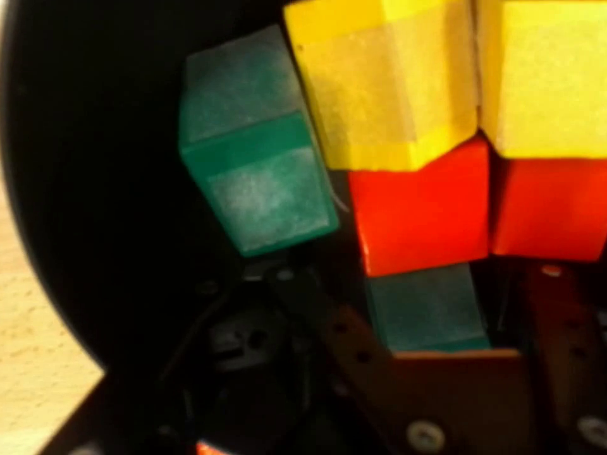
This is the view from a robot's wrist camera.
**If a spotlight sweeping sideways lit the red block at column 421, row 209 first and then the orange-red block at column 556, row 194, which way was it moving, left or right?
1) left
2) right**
2

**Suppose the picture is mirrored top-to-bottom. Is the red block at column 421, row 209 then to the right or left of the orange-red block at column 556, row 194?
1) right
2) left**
2

